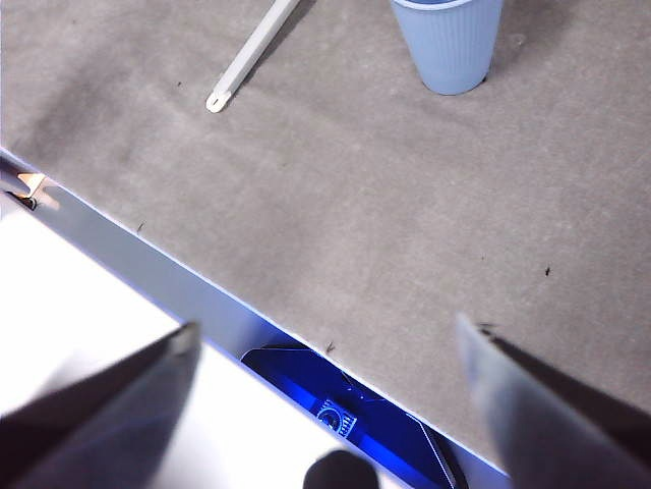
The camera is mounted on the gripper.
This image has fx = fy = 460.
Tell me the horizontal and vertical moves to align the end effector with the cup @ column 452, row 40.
Slide 0.079 meters to the right and 0.087 meters up.
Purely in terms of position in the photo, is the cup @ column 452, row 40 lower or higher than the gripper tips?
In the photo, the cup @ column 452, row 40 appears higher than the gripper tips.
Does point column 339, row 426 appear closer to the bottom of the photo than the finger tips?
Yes.
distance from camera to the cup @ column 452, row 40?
Roughly 0.305 meters from the viewpoint.
